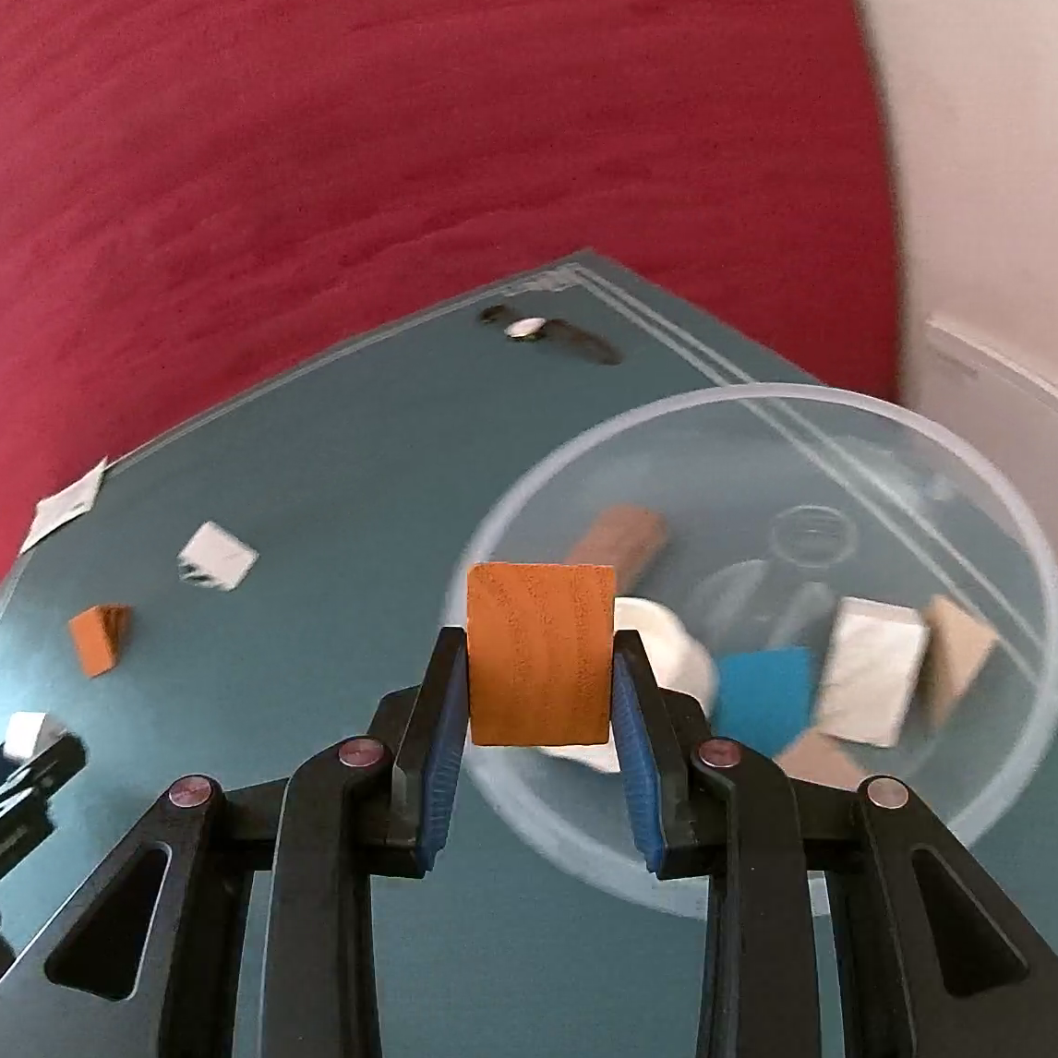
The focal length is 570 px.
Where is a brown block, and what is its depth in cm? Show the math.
Pixel: (541, 626)
Edges: (468, 654), (611, 654)
Size in the image = 611 - 468 = 143 px
True size ≈ 2.8 cm
Depth = focal length × true size / size in the image = 570 × 2.8 / 143 = 11.2 cm
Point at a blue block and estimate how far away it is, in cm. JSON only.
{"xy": [766, 688], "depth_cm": 15.6}
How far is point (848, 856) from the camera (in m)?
0.061
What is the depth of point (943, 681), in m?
0.134
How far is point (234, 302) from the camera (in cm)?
53.7
